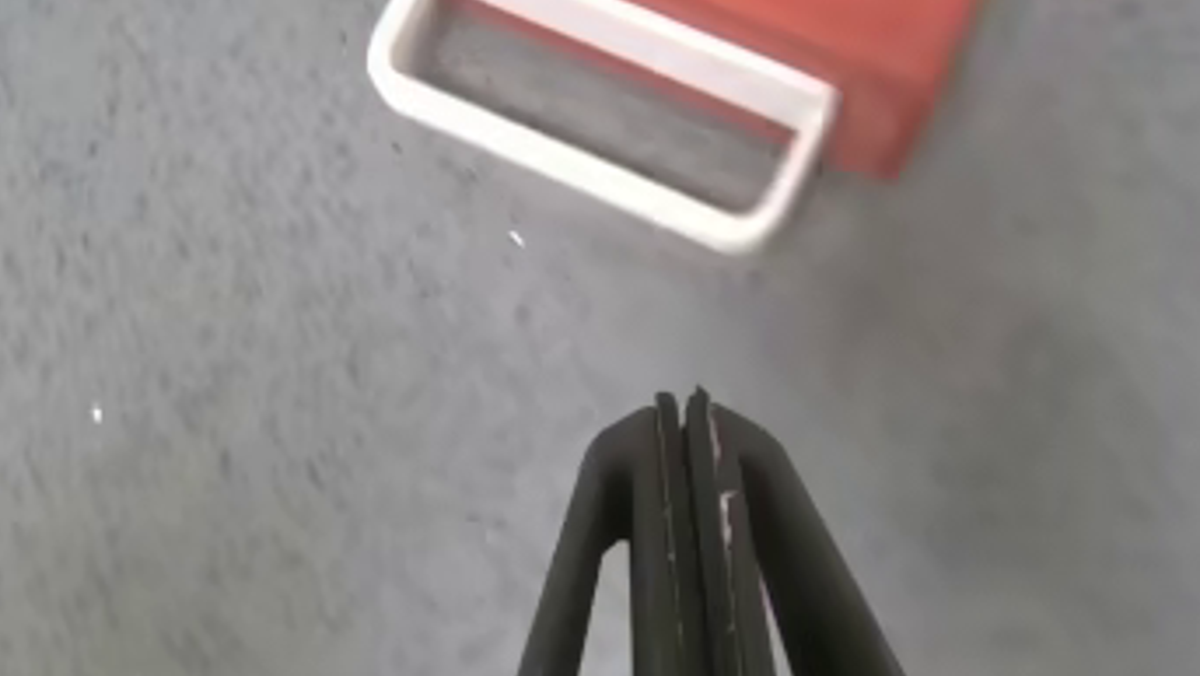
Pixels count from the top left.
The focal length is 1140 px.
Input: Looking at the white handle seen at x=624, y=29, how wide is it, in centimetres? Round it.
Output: 6 cm
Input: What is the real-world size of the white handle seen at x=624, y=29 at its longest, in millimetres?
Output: 151 mm
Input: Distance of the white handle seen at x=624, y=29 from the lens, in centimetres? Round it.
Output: 36 cm
